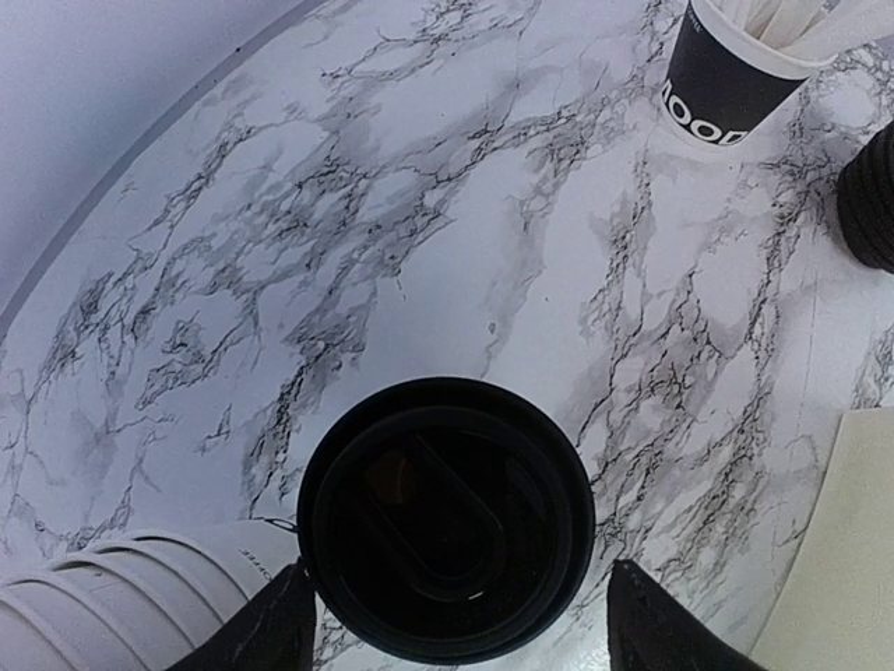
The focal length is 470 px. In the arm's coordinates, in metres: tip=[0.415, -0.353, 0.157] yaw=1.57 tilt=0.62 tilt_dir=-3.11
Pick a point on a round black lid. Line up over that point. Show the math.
Round black lid: at (449, 517)
Where the gripper would land: (463, 560)
Error right in the picture: about -0.004 m
Error up in the picture: about 0.013 m
Picture right, in the arm's axes = (cos(yaw), sin(yaw)) = (cos(1.57), sin(1.57)) = (0.001, 1.000)
Picture up, in the arm's axes = (-sin(yaw), cos(yaw)) = (-1.000, 0.001)
Move = error right * picture right + error up * picture up = -0.004 * (0.001, 1.000) + 0.013 * (-1.000, 0.001) = (-0.013, -0.004) m
Goal = tip + move = (0.415, -0.353) + (-0.013, -0.004) = (0.402, -0.357) m
Distance to move = sqrt((-0.013)^2 + (-0.004)^2) = 0.014 m
Lined up before moving (within 0.02 m)? 0.014 < 0.02, so yes
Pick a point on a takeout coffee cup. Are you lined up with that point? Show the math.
Takeout coffee cup: at (728, 80)
Where the gripper would land: (463, 560)
Error right in the picture: about 0.145 m
Error up in the picture: about 0.205 m
Picture right, in the arm's axes = (cos(yaw), sin(yaw)) = (cos(1.57), sin(1.57)) = (0.001, 1.000)
Picture up, in the arm's axes = (-sin(yaw), cos(yaw)) = (-1.000, 0.001)
Move = error right * picture right + error up * picture up = 0.145 * (0.001, 1.000) + 0.205 * (-1.000, 0.001) = (-0.205, 0.145) m
Goal = tip + move = (0.415, -0.353) + (-0.205, 0.145) = (0.210, -0.208) m
Distance to move = sqrt((-0.205)^2 + 0.145^2) = 0.251 m
Lined up (within 0.02 m)? 0.251 >= 0.02, so no
